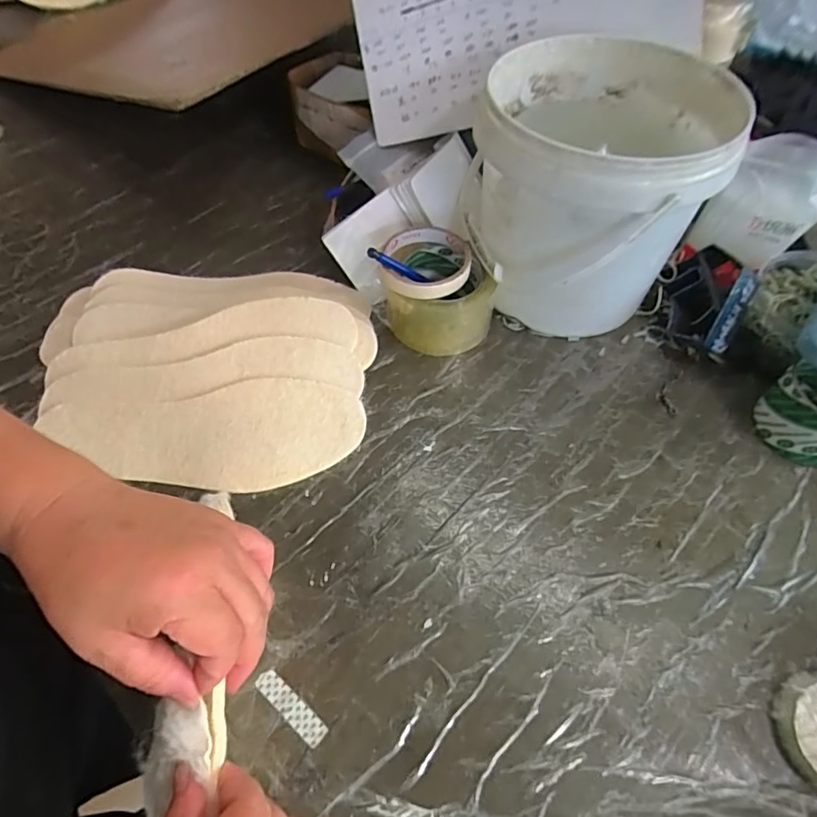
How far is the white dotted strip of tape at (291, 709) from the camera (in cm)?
34.8
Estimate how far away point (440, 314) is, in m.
0.490
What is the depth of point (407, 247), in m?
0.486
